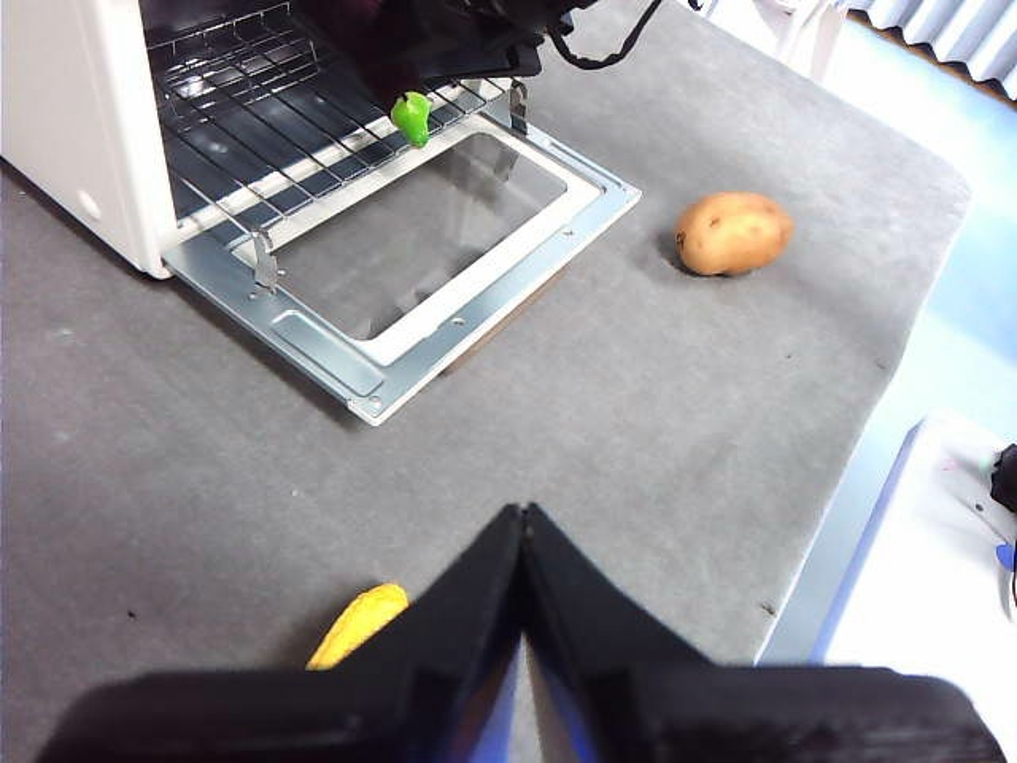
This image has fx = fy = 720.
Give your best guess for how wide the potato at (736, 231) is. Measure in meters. approx. 0.061 m
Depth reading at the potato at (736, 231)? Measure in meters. approx. 0.537 m
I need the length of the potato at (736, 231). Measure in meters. approx. 0.089 m
